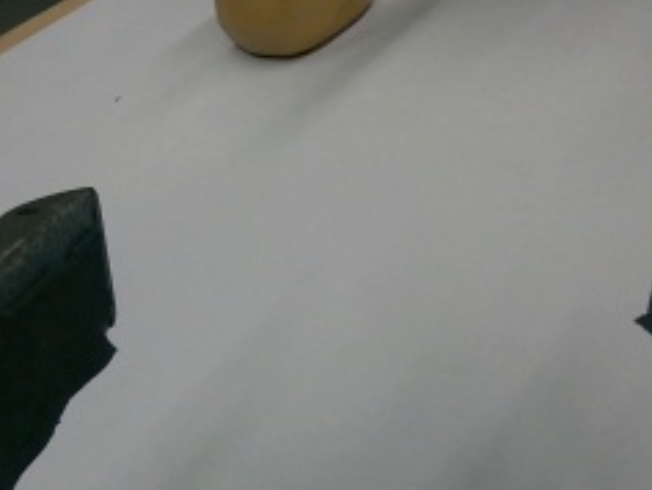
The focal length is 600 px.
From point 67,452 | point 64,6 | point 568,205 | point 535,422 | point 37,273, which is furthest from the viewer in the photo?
point 64,6

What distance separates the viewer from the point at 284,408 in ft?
0.524

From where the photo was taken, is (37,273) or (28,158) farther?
(28,158)

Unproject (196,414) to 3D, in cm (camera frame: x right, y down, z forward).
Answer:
(-3.5, 4.7, 16.5)

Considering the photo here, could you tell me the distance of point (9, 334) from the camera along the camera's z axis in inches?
2.93

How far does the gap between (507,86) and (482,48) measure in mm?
34

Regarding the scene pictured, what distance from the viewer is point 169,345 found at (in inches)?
7.29

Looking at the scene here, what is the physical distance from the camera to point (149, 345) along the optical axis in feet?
0.613

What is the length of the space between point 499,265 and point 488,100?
0.288ft

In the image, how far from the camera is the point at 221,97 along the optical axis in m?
0.287

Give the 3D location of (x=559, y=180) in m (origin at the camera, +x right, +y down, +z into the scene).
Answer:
(0.078, -0.022, 0.196)

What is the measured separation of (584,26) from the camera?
25.8cm

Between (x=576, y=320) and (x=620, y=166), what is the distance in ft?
0.218

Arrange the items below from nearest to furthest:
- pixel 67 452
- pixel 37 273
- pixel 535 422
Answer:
pixel 37 273, pixel 535 422, pixel 67 452

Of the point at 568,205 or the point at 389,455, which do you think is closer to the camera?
the point at 389,455

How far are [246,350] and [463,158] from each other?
10.4 centimetres

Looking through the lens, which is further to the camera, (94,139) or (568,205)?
(94,139)

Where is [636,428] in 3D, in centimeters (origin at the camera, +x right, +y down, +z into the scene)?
(7.1, 4.2, 13.4)

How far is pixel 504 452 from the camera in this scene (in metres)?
0.138

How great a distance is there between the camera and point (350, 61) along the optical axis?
28.2 centimetres

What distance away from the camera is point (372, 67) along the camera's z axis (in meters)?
0.274

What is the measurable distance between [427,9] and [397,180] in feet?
0.435
